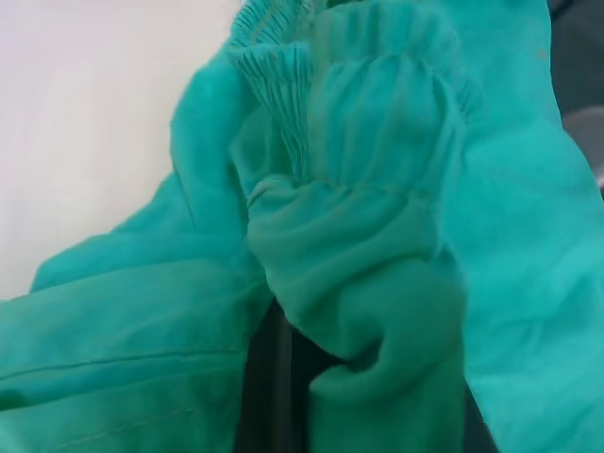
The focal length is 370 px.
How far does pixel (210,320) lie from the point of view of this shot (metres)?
roughly 0.088 metres
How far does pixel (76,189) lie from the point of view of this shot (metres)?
roughly 0.184 metres
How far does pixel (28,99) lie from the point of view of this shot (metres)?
roughly 0.200 metres
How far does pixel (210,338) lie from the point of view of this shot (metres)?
roughly 0.086 metres
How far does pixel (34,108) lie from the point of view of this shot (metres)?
roughly 0.197 metres
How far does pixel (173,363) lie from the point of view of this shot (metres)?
roughly 0.085 metres
